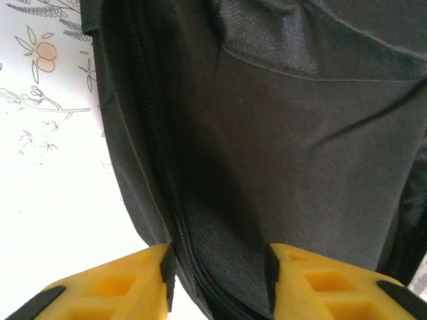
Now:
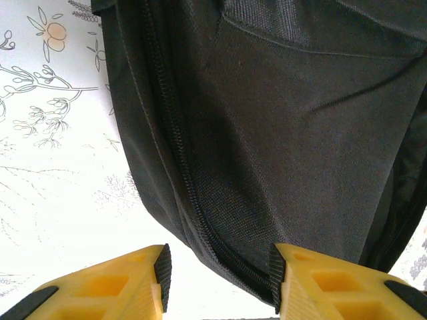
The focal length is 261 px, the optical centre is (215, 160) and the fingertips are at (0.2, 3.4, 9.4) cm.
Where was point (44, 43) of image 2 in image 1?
[33, 64]
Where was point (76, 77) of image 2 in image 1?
[66, 98]
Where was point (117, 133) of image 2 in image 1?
[109, 157]
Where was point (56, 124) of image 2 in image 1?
[45, 147]
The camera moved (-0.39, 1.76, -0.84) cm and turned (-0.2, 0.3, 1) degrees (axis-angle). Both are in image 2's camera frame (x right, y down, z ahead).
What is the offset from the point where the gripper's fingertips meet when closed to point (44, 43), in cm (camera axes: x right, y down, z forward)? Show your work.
Match in image 1: (33, 64)
Lens distortion: small
With the camera's turn undone = (33, 64) rotated by (0.2, -0.3, -1) degrees = (29, 66)
Parallax in y = 66 − 43 = 23 px
Pixels from centre = 66 − 160 = -94 px
Depth = (focal length × move down − pixels from centre × move ahead) ÷ parallax = (261 × 1.76 − (-94) × (-0.84)) ÷ 23 = (459.36 − 78.96) ÷ 23 = 380.4 ÷ 23 = 16.5 cm
Right of the camera ≈ -11.0 cm
Down from the camera ≈ -7.5 cm
Offset = (right, down, depth) − fingertips = (-11.0, -7.5, 16.5) − (0.2, 3.4, 9.4) = (-11.2, -10.9, 7.1) cm
If I closed now, would that point be between the fingertips? no
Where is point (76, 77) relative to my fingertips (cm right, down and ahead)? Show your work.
Match in image 1: (66, 98)
Lens distortion: small
With the camera's turn undone = (66, 98) rotated by (0.2, -0.3, -1) degrees = (63, 99)
Parallax in y = 99 − 77 = 22 px
Pixels from centre = 99 − 160 = -61 px
Depth = (focal length × move down − pixels from centre × move ahead) ÷ parallax = (261 × 1.76 − (-61) × (-0.84)) ÷ 22 = (459.36 − 51.24) ÷ 22 = 408.12 ÷ 22 = 18.6 cm
Right of the camera = (x − centre x) × depth ÷ focal length = (76 − 215) × 18.6 ÷ 261 = -9.9 cm
Down from the camera = (y − centre y) × depth ÷ focal length = (77 − 160) × 18.6 ÷ 261 = -5.9 cm
Offset = (right, down, depth) − fingertips = (-9.9, -5.9, 18.6) − (0.2, 3.4, 9.4) = (-10.1, -9.3, 9.2) cm
If I closed now, would that point be between the fingertips? no
